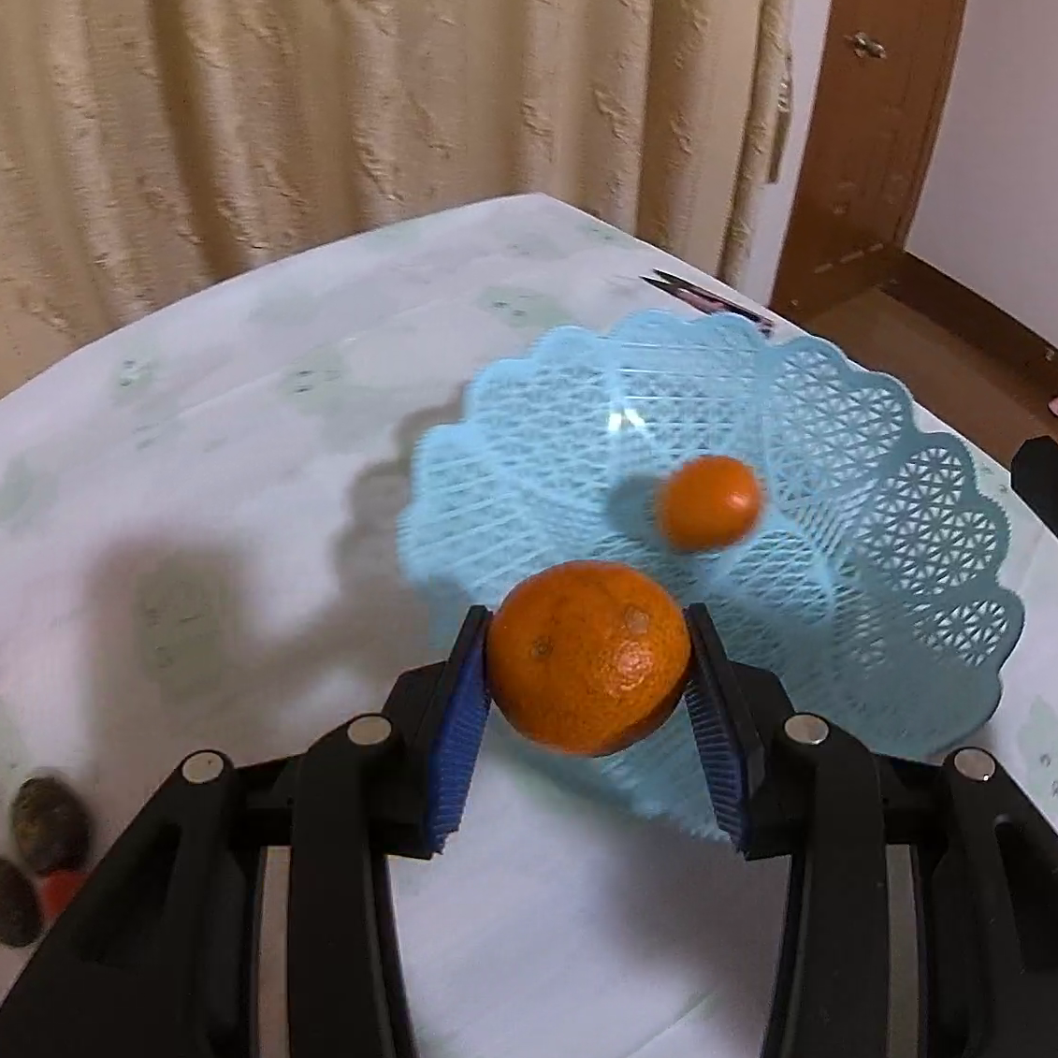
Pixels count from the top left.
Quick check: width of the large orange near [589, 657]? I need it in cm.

I'd estimate 3.7 centimetres.

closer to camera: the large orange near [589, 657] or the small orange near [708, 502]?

The large orange, I think.

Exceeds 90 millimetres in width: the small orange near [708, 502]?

no

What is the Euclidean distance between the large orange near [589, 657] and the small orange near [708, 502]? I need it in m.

About 0.110 metres apart.

